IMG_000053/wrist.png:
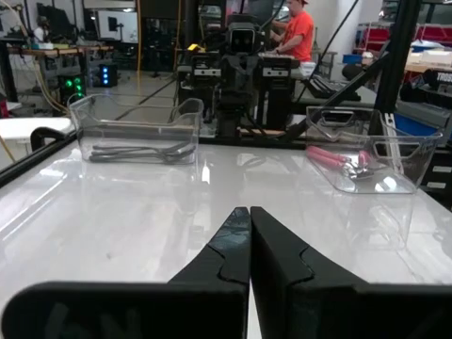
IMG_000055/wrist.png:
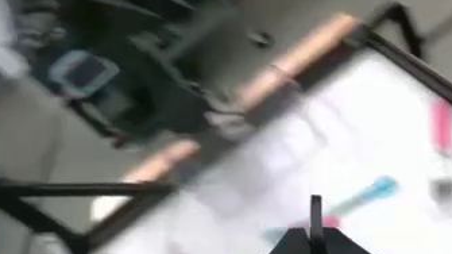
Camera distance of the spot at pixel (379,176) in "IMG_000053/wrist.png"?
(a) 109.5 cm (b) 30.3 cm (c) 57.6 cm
(c)
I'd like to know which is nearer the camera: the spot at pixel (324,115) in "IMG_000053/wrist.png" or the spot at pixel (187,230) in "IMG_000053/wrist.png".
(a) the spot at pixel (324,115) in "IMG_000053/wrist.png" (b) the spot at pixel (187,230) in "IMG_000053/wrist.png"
(b)
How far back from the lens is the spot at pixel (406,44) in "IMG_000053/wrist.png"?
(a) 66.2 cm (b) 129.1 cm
(a)
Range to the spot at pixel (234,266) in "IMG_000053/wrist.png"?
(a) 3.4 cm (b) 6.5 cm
(b)
